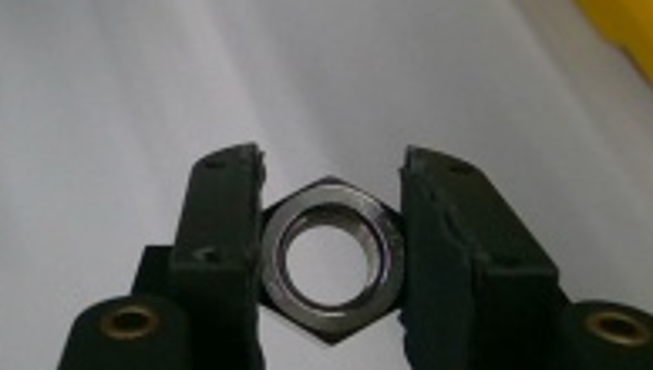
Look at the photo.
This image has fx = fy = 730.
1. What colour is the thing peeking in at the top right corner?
It's yellow.
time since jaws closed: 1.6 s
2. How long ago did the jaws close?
1.6 s ago
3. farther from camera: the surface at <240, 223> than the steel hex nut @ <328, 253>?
Nope.
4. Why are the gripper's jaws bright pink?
They aren't pink; the jaws are dark, close to black.
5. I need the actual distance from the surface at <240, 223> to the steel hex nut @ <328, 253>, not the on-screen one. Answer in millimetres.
161 millimetres.
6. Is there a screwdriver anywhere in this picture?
No, there's no screwdriver in view.
